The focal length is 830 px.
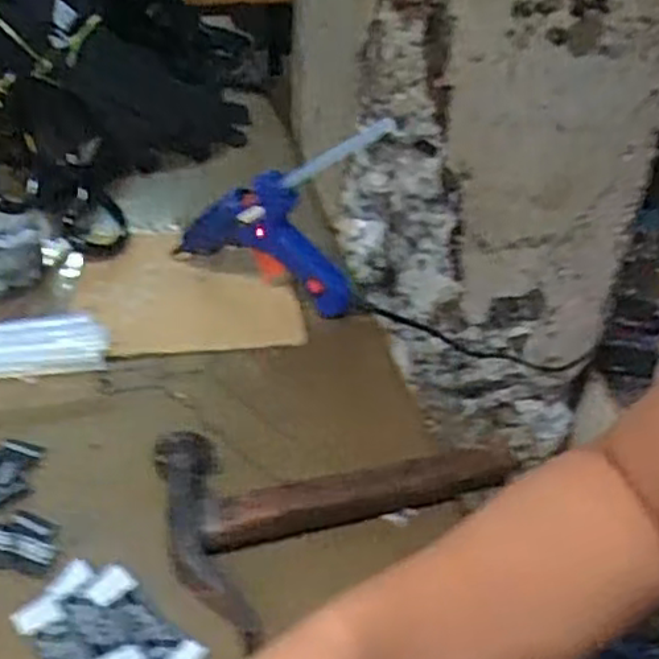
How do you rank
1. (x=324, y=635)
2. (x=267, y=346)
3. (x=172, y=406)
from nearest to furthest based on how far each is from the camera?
(x=324, y=635) → (x=172, y=406) → (x=267, y=346)

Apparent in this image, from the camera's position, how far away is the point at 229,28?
115.8 centimetres

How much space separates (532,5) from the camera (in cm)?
52.2

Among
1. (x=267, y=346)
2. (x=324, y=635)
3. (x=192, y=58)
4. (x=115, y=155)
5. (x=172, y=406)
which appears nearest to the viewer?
(x=324, y=635)

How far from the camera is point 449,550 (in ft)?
1.119

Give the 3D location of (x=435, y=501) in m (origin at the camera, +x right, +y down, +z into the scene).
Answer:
(0.055, 0.091, 0.443)

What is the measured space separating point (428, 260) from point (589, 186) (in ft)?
0.414

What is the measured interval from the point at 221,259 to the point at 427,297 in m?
0.163

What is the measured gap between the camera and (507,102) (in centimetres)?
55.6

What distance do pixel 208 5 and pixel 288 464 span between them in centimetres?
95.6

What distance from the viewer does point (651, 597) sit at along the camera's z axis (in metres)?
0.368

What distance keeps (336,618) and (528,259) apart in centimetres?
40.7

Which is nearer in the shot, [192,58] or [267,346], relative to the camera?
[267,346]

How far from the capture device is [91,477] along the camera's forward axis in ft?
1.491

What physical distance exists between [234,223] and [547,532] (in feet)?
1.013

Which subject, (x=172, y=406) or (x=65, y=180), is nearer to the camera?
(x=172, y=406)

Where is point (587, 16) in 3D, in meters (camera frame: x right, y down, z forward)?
(0.162, -0.198, 0.535)

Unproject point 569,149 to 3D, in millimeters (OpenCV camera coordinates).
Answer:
(167, -125, 588)

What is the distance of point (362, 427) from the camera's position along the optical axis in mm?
503

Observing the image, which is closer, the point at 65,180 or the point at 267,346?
the point at 267,346

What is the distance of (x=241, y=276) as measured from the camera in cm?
62.2

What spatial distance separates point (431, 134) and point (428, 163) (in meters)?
0.022

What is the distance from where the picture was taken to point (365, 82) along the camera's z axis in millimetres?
574
